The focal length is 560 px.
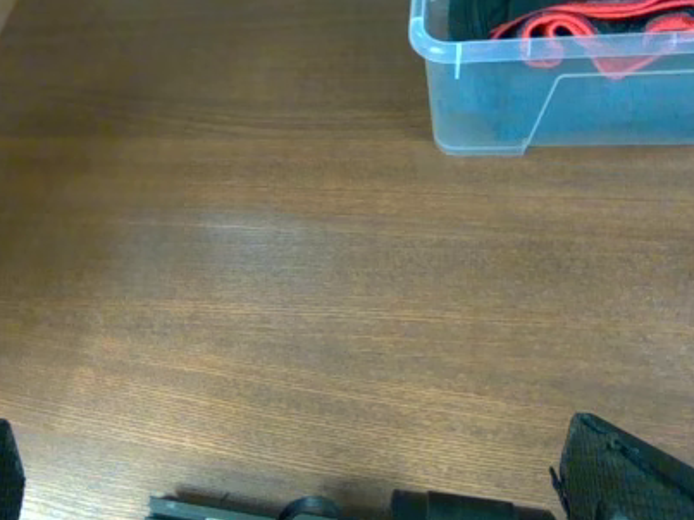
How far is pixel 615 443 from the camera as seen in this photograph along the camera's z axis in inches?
3.36

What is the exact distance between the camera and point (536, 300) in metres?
0.420

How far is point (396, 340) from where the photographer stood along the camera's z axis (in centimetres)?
41.9

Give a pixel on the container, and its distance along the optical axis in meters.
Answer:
(674,102), 0.407 meters

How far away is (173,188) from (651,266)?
1.293 ft

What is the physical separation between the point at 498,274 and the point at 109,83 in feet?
1.455

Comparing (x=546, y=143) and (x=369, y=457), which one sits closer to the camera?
(x=369, y=457)

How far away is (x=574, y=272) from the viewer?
426 millimetres

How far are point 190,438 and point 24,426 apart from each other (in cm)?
14.1

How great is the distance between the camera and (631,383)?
388 mm

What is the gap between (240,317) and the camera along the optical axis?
441 millimetres

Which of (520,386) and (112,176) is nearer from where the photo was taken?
(520,386)

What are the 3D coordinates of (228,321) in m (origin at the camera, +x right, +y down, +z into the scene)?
(-0.095, 0.049, 0.441)

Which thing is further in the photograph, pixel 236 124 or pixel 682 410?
pixel 236 124

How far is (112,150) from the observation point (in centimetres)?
53.4

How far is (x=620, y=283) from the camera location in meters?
0.418

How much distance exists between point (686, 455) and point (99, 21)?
2.264 ft

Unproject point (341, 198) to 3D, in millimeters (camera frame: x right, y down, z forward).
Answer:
(-5, -52, 478)
